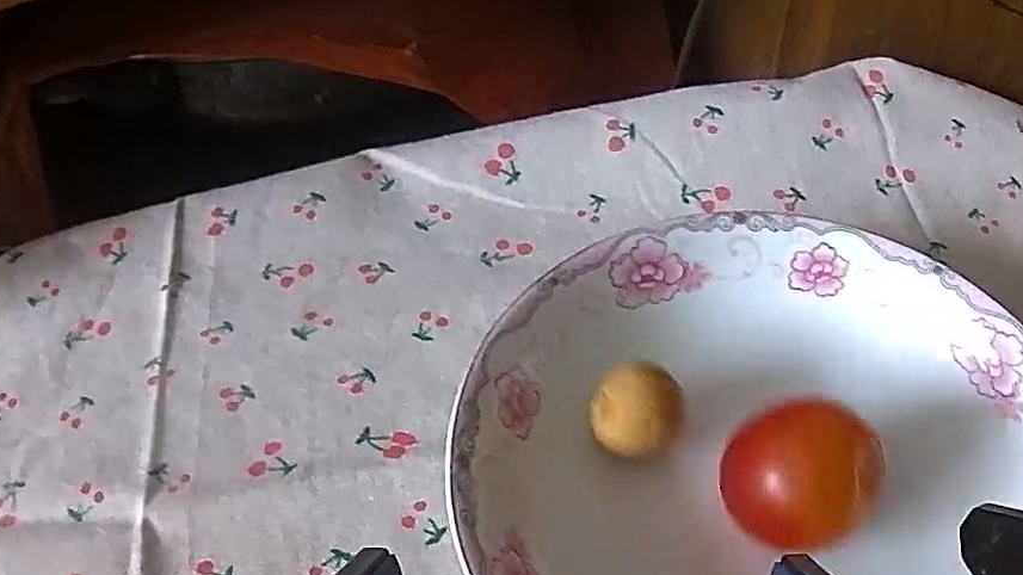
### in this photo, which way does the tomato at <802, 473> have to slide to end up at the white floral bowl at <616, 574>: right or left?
left

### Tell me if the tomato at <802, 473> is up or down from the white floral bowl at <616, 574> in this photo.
up

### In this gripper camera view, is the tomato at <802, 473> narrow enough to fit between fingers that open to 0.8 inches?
Nope

